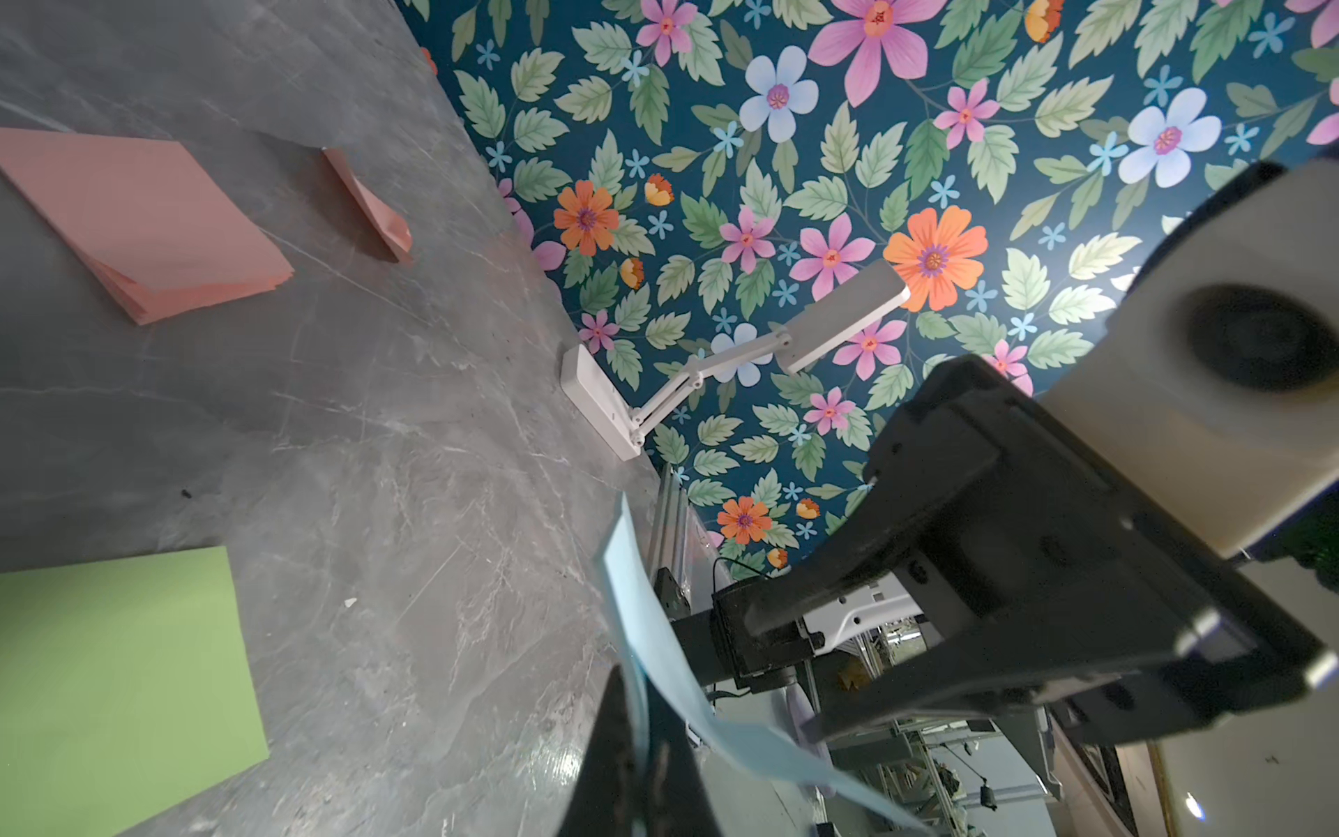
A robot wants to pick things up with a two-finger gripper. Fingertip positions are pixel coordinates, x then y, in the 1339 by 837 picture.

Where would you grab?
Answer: [[361, 246], [385, 199]]

